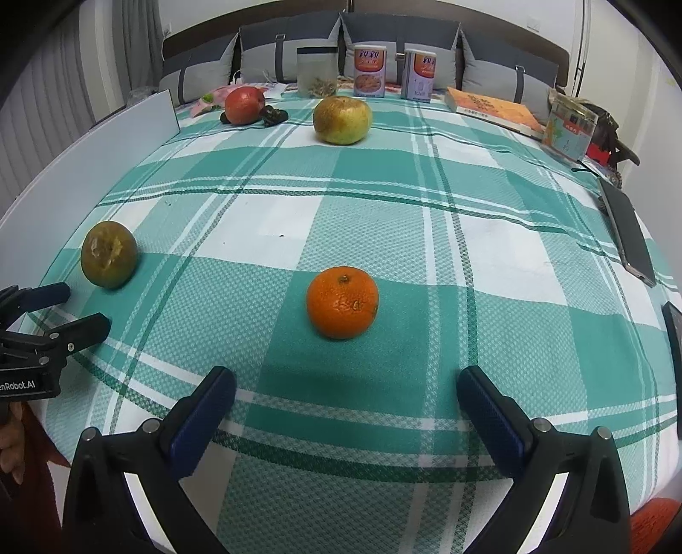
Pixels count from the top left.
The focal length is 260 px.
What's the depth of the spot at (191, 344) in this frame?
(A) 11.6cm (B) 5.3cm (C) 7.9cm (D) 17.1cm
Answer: A
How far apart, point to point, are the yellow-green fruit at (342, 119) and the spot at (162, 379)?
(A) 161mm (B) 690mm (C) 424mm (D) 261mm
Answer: D
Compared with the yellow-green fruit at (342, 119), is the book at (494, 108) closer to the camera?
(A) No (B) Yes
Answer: A
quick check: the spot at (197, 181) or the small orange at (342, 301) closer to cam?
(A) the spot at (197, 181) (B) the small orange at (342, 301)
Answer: B
